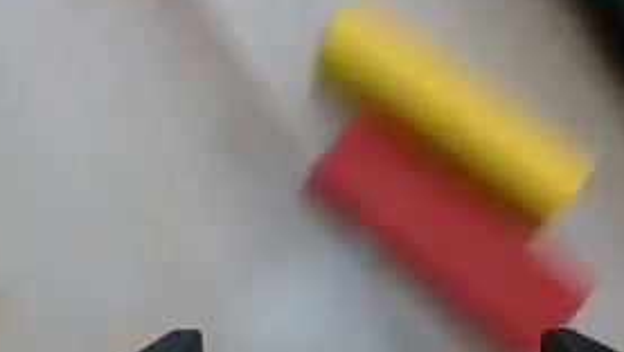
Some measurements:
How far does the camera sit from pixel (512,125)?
Maybe 7.3 inches.
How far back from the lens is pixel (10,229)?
I'd say 7.9 inches.
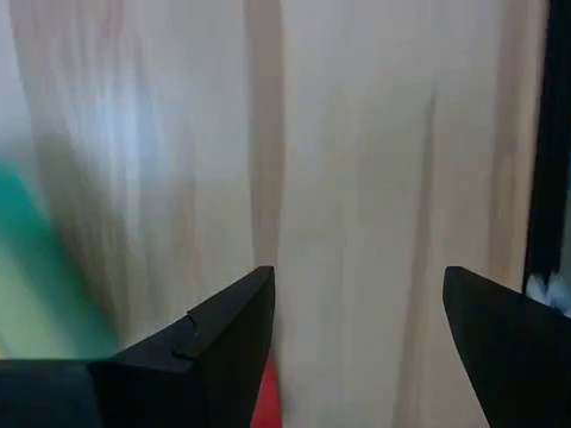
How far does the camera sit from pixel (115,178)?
Maybe 6.8 inches.
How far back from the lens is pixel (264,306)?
I'd say 3.8 inches.
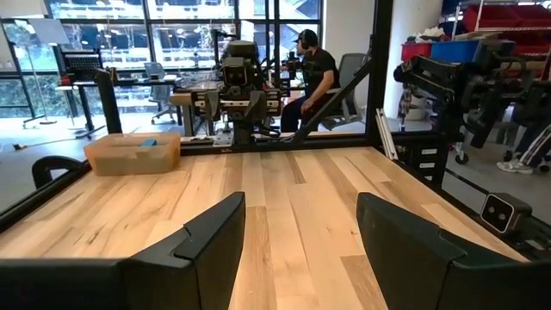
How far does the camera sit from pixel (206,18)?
Maybe 132.8 inches.
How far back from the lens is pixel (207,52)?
I'd say 137.1 inches.
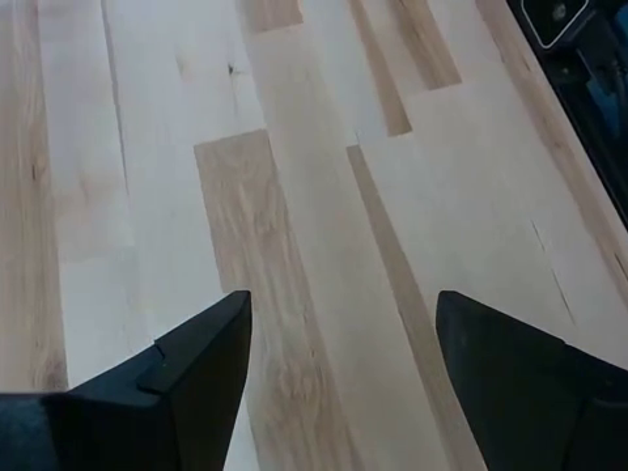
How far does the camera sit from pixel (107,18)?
Maybe 11.4 inches.
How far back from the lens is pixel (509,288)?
I'd say 9.2 inches.
